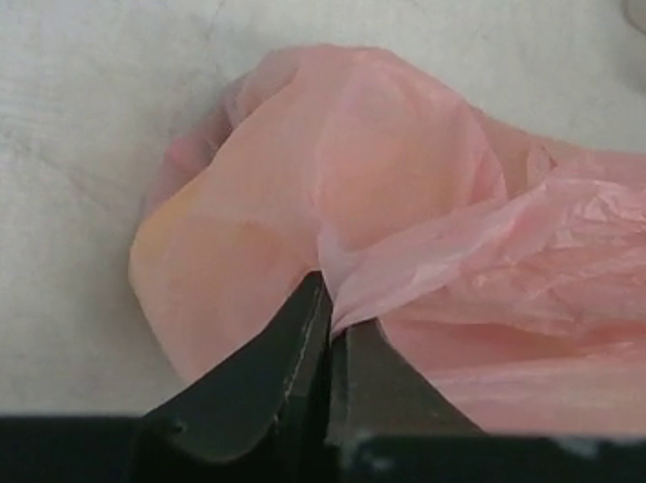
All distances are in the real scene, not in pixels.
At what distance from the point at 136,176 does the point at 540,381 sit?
0.183 m

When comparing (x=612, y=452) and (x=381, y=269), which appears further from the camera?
(x=381, y=269)

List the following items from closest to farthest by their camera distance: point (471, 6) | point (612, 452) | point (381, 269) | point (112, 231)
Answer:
point (612, 452) < point (381, 269) < point (112, 231) < point (471, 6)

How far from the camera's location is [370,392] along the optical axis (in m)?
0.087

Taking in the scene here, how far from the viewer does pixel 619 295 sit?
15.9 centimetres

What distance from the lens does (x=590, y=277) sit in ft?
0.510

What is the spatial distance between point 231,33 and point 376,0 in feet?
0.283

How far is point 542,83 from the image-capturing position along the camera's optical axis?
1.406ft

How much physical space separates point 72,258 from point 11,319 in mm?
29

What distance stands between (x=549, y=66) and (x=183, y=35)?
0.241 m

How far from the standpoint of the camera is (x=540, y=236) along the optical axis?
142mm

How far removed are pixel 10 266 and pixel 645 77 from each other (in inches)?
16.94

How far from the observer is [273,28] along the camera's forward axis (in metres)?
0.322

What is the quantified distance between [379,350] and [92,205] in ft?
0.657

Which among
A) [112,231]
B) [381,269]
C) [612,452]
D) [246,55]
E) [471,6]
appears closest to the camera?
[612,452]

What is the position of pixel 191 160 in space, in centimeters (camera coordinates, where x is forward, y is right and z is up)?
(29.0, -5.2, 3.3)

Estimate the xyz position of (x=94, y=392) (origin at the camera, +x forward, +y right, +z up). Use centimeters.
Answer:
(27.5, -8.5, -5.6)

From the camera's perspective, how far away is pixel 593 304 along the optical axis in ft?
0.520

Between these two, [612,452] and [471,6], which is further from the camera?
[471,6]

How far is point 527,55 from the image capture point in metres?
0.421

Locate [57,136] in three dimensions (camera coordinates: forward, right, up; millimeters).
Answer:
(269, -98, 39)

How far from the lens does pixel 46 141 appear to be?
0.266 m

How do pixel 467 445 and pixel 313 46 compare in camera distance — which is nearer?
pixel 467 445
